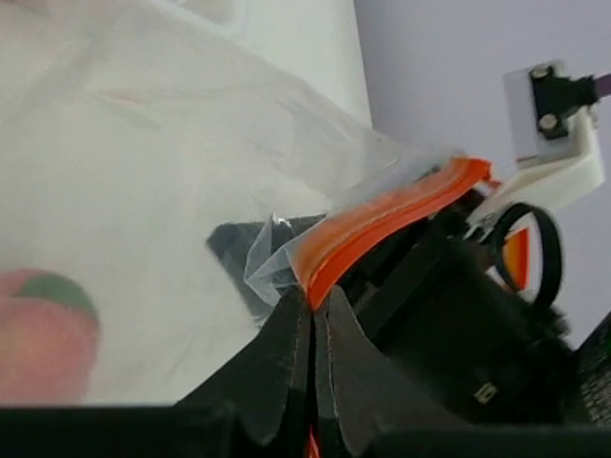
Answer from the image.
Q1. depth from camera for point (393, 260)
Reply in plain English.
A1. Along the camera's viewing axis, point (393, 260) is 23.0 cm out.

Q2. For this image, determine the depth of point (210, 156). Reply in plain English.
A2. The camera depth at point (210, 156) is 51.4 cm.

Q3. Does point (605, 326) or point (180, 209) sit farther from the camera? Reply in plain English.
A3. As for point (605, 326) and point (180, 209), the farther away is point (180, 209).

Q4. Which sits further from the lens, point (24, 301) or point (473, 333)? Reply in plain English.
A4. Between point (473, 333) and point (24, 301), the greater distance from the camera belongs to point (24, 301).

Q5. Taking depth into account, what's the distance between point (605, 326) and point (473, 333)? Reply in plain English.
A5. A straight line from point (605, 326) to point (473, 333) would be 6.0 cm long.

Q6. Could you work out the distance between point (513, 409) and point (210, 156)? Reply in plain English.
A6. The 3D distance between point (513, 409) and point (210, 156) comes to 35.9 cm.

